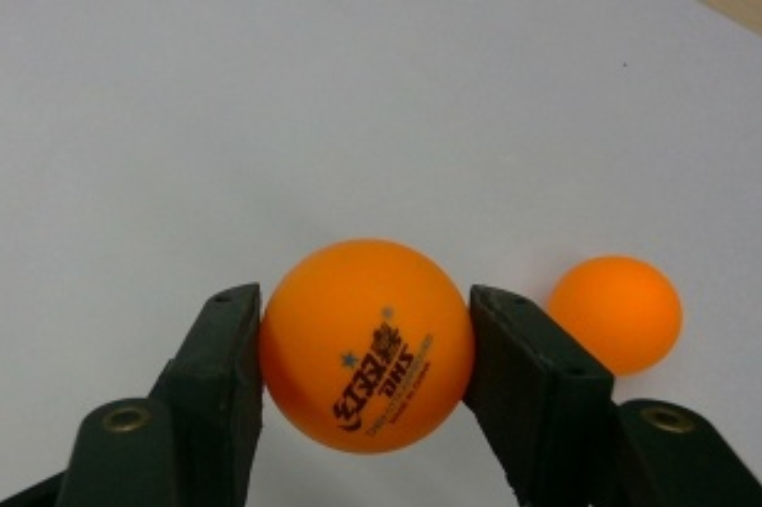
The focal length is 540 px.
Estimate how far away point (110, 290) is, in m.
0.18
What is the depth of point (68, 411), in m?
0.17
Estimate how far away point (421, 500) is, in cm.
16.8
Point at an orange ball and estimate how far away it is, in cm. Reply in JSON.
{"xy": [367, 337], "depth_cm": 7.4}
